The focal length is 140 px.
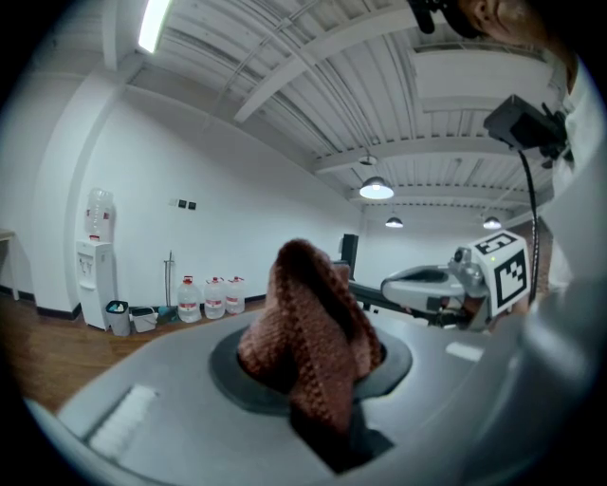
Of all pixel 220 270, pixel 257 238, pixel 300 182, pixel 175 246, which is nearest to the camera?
pixel 175 246

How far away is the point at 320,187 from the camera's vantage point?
2940mm

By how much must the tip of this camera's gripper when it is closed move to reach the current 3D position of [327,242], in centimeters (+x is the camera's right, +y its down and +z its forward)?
(52.7, 7.8, 321.2)

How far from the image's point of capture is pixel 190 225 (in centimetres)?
135.9

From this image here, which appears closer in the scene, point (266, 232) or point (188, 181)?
point (188, 181)

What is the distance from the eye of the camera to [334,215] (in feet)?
11.261

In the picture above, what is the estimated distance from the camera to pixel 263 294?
2206 mm

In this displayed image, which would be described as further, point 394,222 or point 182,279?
point 394,222

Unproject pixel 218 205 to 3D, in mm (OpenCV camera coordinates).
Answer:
(-1055, -384, 1583)

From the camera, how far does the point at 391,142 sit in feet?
6.305

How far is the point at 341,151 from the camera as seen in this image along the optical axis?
2512 mm

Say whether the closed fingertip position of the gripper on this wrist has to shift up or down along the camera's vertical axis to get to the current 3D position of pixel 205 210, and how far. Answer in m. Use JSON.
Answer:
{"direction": "up", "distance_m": 0.366}

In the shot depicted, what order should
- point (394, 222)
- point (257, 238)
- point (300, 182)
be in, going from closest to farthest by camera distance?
point (257, 238)
point (300, 182)
point (394, 222)

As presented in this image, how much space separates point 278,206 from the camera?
2.253 m

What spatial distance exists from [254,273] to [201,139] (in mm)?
1934

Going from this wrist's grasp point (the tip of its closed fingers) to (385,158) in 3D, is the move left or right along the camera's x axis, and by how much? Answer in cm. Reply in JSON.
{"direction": "right", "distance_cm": 129.5}

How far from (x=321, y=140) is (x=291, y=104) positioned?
0.811 metres

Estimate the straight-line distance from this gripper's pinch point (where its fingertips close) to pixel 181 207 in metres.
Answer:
1.810

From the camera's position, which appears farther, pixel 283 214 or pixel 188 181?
pixel 283 214

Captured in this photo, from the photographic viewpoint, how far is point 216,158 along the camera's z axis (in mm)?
1459

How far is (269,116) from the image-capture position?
1759 mm

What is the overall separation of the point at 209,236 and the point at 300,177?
1.821 metres

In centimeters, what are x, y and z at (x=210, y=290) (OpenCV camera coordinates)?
(-114.5, 65.5, 149.2)

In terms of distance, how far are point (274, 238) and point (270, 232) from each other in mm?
131

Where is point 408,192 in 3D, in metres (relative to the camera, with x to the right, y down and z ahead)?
(2.686, -1.161, 3.171)

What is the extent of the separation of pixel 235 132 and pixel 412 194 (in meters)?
4.001

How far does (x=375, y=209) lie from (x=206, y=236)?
4.184 metres
